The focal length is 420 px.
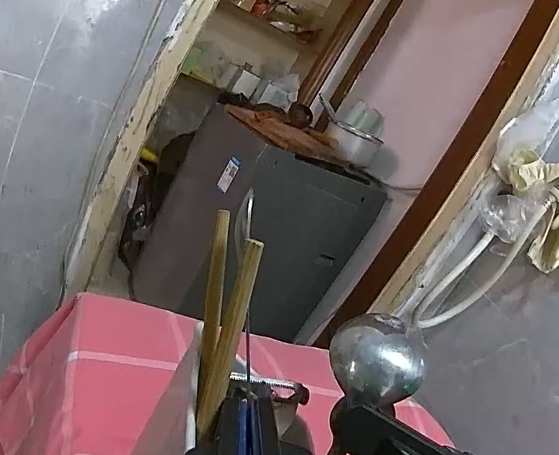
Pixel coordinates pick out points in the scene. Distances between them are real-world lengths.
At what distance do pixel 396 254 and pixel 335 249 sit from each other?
33.7 cm

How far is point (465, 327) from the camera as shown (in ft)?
3.119

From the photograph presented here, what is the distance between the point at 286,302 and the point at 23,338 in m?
0.858

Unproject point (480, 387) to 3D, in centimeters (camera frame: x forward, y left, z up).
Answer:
(85.1, -47.4, -34.7)

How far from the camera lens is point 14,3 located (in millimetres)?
464

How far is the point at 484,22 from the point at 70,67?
1.331 metres

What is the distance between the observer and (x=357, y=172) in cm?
133.0

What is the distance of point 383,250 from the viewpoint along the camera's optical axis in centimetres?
109.1

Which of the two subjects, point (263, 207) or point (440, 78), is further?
point (440, 78)

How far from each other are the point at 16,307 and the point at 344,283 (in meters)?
1.020

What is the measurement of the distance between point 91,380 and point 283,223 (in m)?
0.951

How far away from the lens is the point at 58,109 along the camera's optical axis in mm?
566

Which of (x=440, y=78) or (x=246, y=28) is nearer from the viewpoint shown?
(x=440, y=78)

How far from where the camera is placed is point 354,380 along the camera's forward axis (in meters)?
0.155

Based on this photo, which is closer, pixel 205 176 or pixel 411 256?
pixel 411 256

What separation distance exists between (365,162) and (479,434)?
0.914 metres

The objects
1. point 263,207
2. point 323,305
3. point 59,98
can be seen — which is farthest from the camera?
point 323,305

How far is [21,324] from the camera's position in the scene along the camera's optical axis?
0.695 m

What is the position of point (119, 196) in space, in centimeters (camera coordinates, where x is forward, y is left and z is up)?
(68.0, 26.6, 5.9)

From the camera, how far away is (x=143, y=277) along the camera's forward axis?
1.562 m

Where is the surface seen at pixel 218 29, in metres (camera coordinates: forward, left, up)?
(1.834, 0.263, 0.942)

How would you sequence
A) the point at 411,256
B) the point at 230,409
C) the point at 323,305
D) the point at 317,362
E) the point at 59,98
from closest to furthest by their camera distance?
the point at 230,409 < the point at 317,362 < the point at 59,98 < the point at 411,256 < the point at 323,305

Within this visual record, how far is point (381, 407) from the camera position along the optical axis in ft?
0.497
